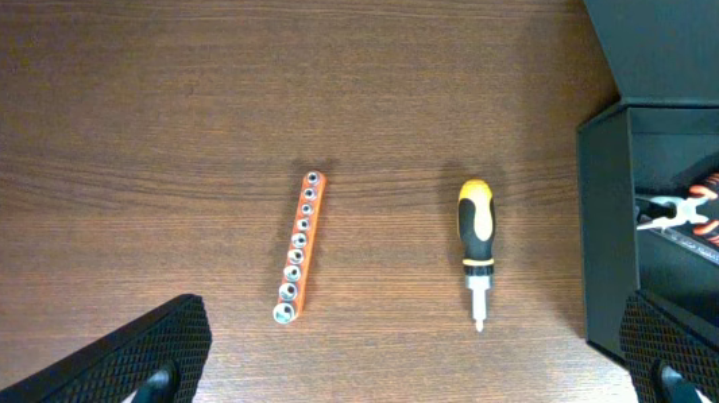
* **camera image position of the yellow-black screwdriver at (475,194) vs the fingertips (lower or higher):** Higher.
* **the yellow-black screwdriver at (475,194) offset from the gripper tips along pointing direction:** 22.8 centimetres.
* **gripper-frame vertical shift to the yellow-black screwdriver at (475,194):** Down by 10.3 centimetres.
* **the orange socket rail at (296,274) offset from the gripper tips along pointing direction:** 20.1 centimetres.
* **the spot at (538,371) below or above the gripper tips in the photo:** Below.
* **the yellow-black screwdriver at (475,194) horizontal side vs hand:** Right.
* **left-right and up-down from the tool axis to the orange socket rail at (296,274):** Left by 9.7 centimetres / down by 16.1 centimetres.
